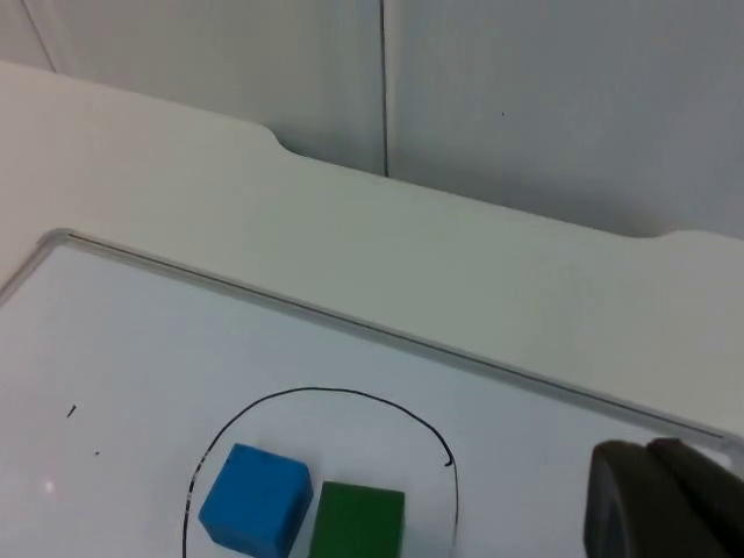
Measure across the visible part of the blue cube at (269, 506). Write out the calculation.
Real size: about 6.1 cm
Endpoints: (214, 484), (302, 520)
Apparent size = sqrt((302 - 214)^2 + (520 - 484)^2) = 95 px
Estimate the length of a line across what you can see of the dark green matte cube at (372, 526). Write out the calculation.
Real size: about 5.0 cm
Endpoints: (317, 519), (402, 531)
Apparent size = sqrt((402 - 317)^2 + (531 - 519)^2) = 86 px
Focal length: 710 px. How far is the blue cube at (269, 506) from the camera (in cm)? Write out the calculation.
Depth = focal length * real size / apparent size = 710 * 6.1 / 95 = 45.6 cm
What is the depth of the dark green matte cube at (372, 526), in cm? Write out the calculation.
Depth = focal length * real size / apparent size = 710 * 5.0 / 86 = 41.3 cm
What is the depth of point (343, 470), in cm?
48.9
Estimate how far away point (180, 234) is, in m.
0.636
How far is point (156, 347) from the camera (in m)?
0.557
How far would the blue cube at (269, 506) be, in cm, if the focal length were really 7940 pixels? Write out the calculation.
Depth = focal length * real size / apparent size = 7940 * 6.1 / 95 = 509.8 cm
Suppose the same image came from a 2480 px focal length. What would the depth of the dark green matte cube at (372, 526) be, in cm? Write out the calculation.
Depth = focal length * real size / apparent size = 2480 * 5.0 / 86 = 144.2 cm
